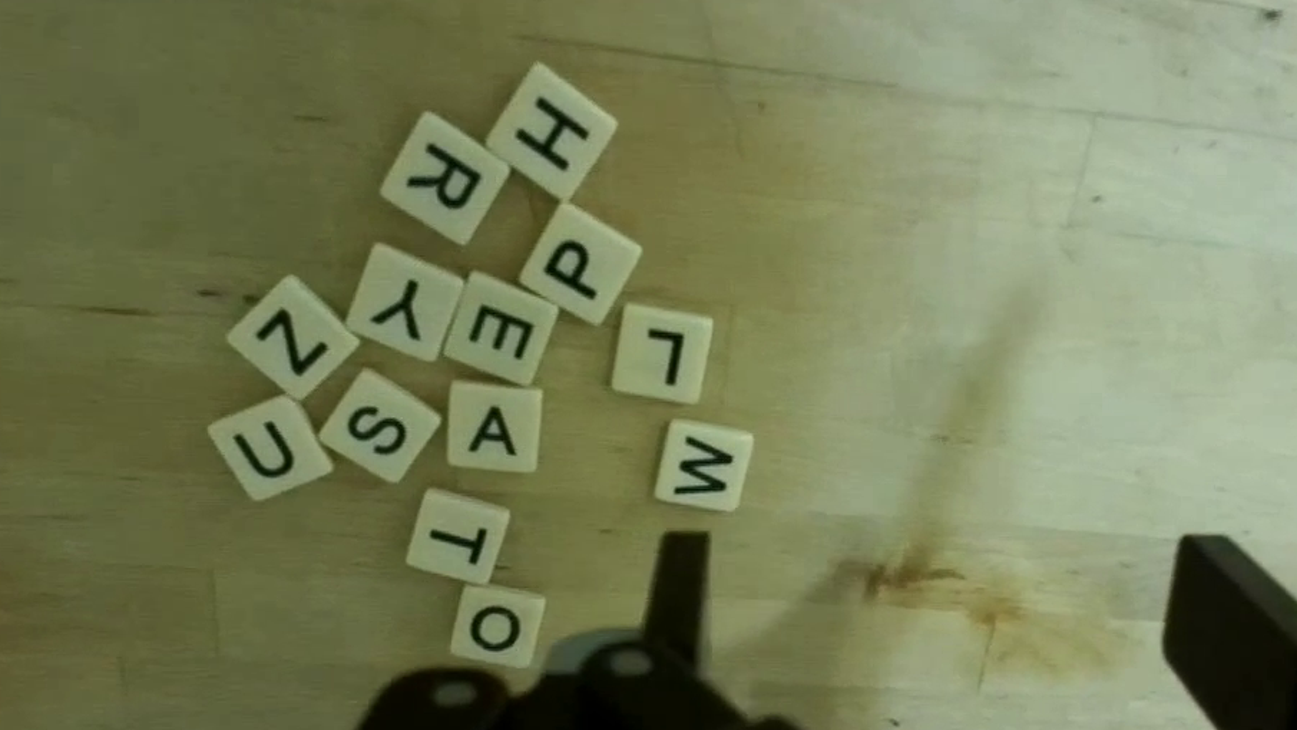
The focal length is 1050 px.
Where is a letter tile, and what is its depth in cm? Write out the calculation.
Position in the image: (500, 333)
Opposite edges: (456, 312), (545, 346)
Apparent span = sqrt((545 - 456)^2 + (346 - 312)^2) = 95 px
Real span: about 1.9 cm
Distance from the camera = focal length * real span / apparent span = 1050 * 1.9 / 95 = 21.0 cm
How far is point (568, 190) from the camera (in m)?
0.20
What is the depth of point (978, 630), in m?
0.26
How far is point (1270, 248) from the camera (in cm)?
23.1
